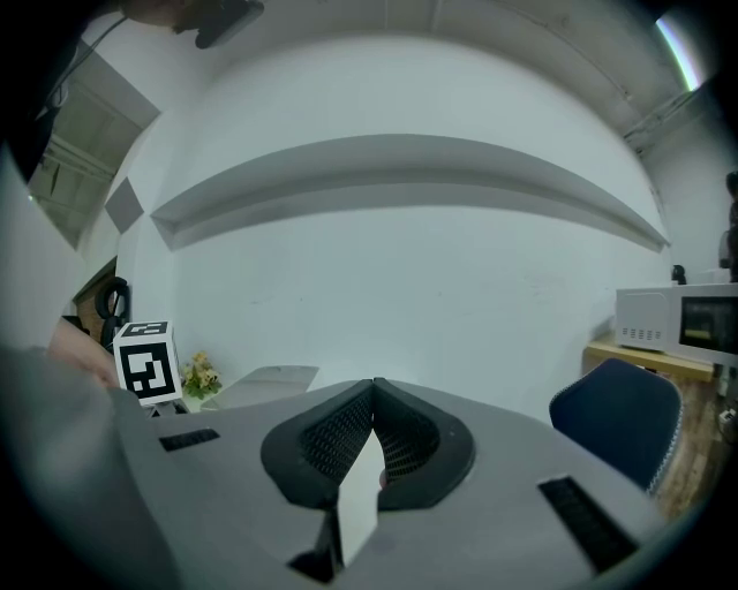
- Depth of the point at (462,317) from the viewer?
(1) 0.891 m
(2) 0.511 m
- 2
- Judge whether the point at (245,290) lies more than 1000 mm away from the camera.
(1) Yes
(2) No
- 2
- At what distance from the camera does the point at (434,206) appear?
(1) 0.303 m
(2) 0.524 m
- 2
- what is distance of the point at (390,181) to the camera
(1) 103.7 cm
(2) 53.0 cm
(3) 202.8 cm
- 2
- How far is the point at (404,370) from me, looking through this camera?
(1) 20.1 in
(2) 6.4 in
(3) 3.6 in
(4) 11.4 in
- 1
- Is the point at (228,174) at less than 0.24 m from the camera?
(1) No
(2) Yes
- 1
